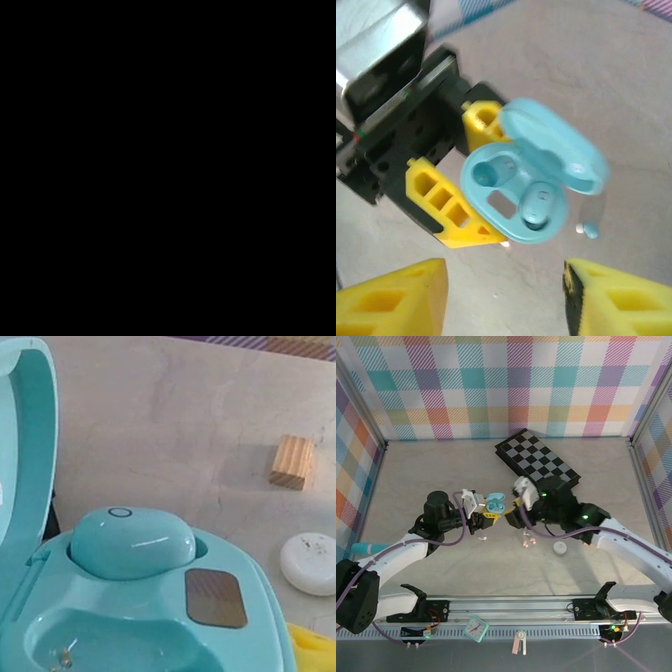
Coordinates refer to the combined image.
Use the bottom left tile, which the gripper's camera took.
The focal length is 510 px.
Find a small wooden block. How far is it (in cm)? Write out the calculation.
Position in the image: (292, 463)
Edge pixels: (275, 457), (312, 467)
Apparent size = √((312 - 275)² + (467 - 457)²) = 38 px
Physical size ≈ 3.3 cm
Depth = focal length × physical size / apparent size = 510 × 3.3 / 38 = 44.3 cm
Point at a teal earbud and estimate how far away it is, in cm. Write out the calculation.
Position in the image: (124, 536)
Edge pixels: (71, 544), (195, 544)
Apparent size = 195 - 71 = 124 px
Physical size ≈ 2.1 cm
Depth = focal length × physical size / apparent size = 510 × 2.1 / 124 = 8.6 cm
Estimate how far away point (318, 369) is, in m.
0.62
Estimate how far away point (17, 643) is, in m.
0.06
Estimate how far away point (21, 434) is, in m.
0.09
